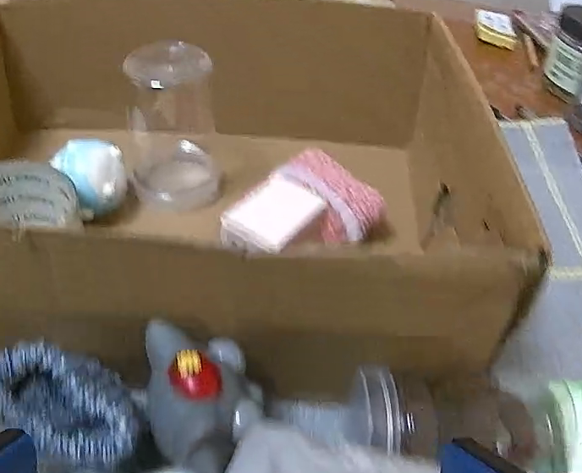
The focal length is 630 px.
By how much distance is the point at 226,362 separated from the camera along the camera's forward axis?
222 millimetres

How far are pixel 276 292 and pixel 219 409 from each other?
0.146ft

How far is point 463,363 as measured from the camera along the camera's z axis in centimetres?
24.9

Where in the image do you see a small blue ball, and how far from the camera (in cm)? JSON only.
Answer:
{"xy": [91, 167], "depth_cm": 33.0}

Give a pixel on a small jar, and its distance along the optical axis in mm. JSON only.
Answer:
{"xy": [389, 406], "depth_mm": 224}

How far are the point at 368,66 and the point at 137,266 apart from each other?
9.48 inches

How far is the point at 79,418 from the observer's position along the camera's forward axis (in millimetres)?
191

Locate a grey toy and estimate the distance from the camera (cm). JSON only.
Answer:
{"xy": [200, 399], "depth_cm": 20.1}

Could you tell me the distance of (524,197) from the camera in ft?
0.757

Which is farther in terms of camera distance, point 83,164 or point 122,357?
point 83,164

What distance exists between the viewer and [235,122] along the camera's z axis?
0.421 meters

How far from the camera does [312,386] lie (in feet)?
0.860

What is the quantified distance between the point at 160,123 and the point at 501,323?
208mm

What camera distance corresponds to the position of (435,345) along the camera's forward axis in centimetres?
23.9

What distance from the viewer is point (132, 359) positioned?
246 millimetres

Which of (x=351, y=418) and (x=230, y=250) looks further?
(x=351, y=418)

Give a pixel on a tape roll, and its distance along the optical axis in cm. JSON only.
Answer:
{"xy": [5, 194], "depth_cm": 32.4}

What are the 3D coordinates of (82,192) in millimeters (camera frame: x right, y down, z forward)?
(-113, -25, 329)

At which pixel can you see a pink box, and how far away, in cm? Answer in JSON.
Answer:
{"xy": [270, 214], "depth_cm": 25.3}

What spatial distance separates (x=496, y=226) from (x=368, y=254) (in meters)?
0.081

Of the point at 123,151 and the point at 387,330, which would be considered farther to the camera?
the point at 123,151

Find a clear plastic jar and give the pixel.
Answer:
[174,121]

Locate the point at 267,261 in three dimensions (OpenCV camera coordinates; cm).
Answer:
(-0.8, 0.8, 20.6)
